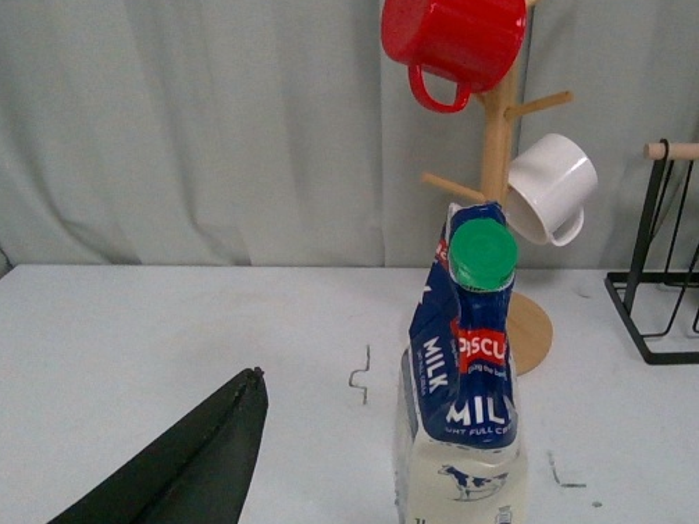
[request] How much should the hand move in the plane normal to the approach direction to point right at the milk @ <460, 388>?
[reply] 0.005 meters to the right, 0.112 meters down
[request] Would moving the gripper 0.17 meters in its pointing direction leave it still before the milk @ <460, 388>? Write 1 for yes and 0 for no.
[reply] 0
